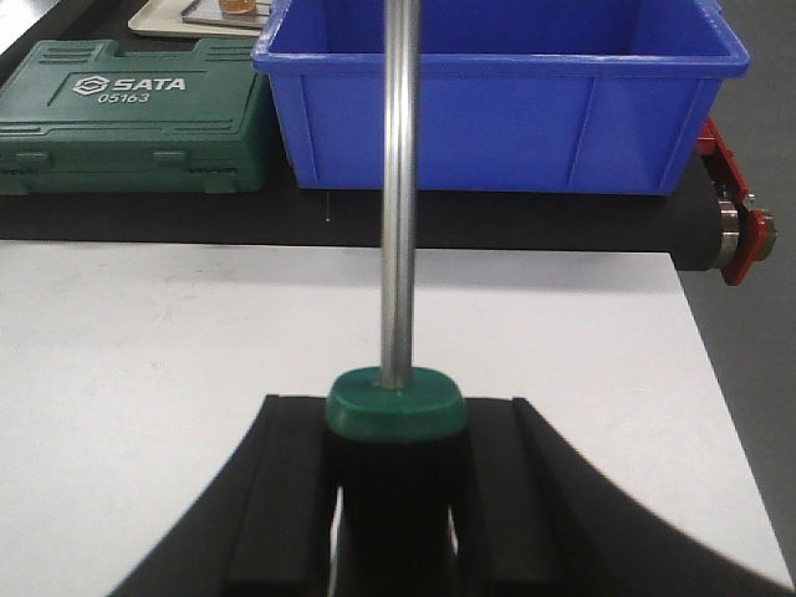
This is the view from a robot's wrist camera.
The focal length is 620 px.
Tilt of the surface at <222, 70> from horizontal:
1 deg
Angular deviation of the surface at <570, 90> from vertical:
2 deg
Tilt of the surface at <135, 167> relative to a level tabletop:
87 deg
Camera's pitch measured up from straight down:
42 deg
